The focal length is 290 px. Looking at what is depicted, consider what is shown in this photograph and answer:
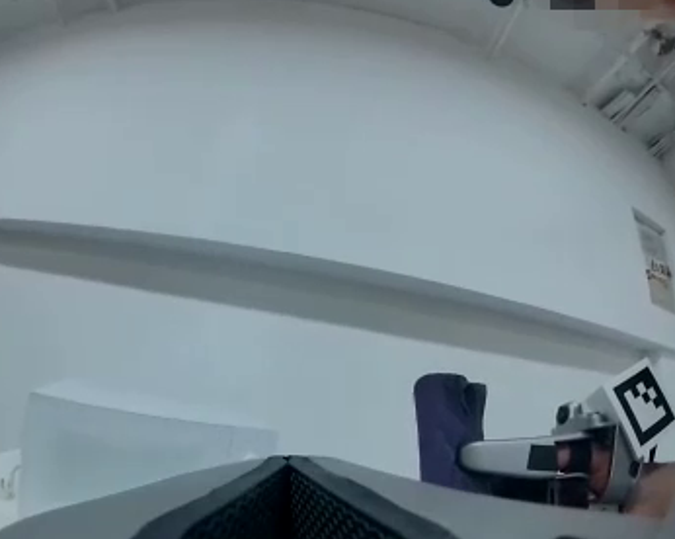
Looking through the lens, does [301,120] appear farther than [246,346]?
Yes

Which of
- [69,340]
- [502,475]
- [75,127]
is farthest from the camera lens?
[75,127]

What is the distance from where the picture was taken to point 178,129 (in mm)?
996

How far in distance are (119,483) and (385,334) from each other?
2.922 feet

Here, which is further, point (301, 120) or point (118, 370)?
point (301, 120)

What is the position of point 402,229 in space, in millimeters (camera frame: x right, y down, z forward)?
(218, -134, 996)

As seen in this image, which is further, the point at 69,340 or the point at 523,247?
the point at 523,247

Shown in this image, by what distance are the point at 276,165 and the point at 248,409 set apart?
0.839 metres

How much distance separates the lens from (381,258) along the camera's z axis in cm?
94.1

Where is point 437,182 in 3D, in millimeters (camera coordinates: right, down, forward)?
(378, -327, 1103)

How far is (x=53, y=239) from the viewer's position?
911 millimetres

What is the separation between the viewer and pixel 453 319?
1105 mm

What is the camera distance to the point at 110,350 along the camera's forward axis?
82.6 centimetres

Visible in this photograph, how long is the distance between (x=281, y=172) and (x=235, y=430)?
32.33 inches

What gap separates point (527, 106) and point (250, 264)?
1.689m

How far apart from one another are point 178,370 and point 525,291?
1.261m

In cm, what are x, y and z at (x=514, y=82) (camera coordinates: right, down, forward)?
(104.7, -109.4, 152.7)

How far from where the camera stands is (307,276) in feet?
3.446

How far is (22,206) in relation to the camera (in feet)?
2.534

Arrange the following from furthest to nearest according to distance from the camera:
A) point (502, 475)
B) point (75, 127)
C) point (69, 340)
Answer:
1. point (75, 127)
2. point (69, 340)
3. point (502, 475)

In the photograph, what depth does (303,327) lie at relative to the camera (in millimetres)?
988

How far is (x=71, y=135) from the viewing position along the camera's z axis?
920 millimetres

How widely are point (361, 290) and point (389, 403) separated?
16.19 inches
